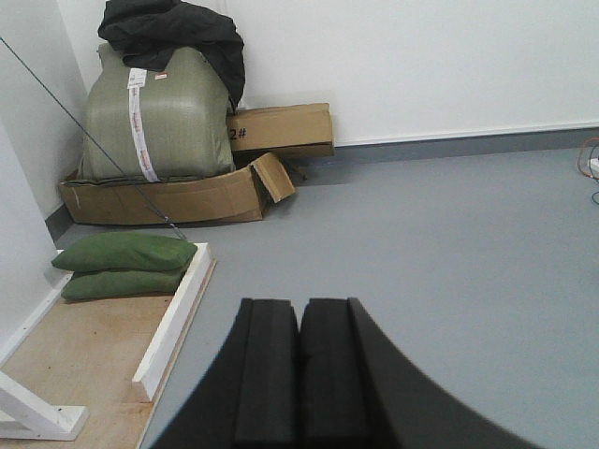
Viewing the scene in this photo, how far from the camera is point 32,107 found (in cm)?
201.3

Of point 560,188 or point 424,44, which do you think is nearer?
point 560,188

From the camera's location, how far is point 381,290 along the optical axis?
60.36 inches

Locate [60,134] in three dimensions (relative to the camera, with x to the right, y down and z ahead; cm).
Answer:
(-111.8, -35.5, 218.7)

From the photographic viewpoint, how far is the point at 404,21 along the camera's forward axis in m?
2.118

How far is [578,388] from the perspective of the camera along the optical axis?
1.127m

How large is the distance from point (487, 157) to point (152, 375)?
73.78 inches

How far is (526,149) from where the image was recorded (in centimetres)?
234.3

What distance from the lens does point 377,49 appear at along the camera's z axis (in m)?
2.188

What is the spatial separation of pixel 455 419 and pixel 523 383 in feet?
4.136

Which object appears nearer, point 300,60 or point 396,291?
point 396,291

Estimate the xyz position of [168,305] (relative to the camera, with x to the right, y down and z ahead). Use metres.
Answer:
(-0.442, 0.321, 1.564)

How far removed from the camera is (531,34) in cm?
209.6

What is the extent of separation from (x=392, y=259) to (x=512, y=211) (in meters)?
0.578

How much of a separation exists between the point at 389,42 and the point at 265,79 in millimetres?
618

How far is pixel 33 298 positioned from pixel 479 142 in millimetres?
2064

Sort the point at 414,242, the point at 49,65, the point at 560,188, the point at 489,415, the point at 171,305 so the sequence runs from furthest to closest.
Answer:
the point at 49,65, the point at 560,188, the point at 414,242, the point at 171,305, the point at 489,415

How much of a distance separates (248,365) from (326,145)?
2.039 metres

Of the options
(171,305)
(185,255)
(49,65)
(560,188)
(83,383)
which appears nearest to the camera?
(83,383)

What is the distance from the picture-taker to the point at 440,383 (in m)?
1.185

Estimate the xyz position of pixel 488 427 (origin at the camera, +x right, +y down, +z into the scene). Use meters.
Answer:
(0.033, 0.038, 0.081)

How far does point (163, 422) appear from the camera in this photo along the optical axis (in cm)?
116.2

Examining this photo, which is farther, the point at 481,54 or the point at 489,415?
the point at 481,54
